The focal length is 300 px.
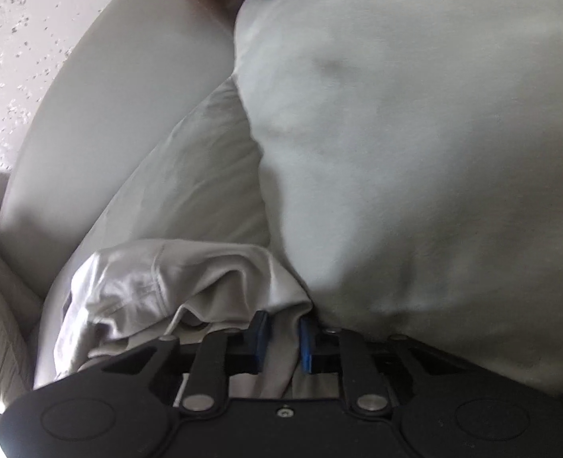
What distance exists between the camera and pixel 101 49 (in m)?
0.343

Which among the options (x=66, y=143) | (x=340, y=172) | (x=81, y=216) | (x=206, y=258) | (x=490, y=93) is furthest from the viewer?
(x=81, y=216)

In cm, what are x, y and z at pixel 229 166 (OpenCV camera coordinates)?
(-4.9, -5.9, 27.4)

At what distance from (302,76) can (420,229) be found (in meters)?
0.124

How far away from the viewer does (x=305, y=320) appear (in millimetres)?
119

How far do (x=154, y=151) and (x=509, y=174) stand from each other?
0.425 meters

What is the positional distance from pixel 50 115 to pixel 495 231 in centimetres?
63.0

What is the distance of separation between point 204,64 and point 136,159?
19.4 cm

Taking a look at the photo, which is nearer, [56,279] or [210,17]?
[210,17]

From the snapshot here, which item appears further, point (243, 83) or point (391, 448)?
point (243, 83)

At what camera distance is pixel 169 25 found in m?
0.333

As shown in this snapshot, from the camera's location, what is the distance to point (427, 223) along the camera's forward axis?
86 mm

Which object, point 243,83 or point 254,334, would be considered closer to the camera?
point 254,334

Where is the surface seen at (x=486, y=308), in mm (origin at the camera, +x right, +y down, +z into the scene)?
(59, 22, 68)

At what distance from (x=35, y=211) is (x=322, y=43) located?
2.305ft

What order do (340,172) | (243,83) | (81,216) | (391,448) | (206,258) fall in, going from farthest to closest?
1. (81,216)
2. (243,83)
3. (206,258)
4. (340,172)
5. (391,448)

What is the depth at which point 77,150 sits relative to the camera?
1.431 feet

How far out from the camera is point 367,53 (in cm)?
12.2

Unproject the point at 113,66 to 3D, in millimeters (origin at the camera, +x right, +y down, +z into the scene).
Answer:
(-265, -261, 360)

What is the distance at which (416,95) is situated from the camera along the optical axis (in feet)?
0.317

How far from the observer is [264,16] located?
0.239m

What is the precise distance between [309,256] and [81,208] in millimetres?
564

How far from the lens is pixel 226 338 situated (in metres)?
0.090
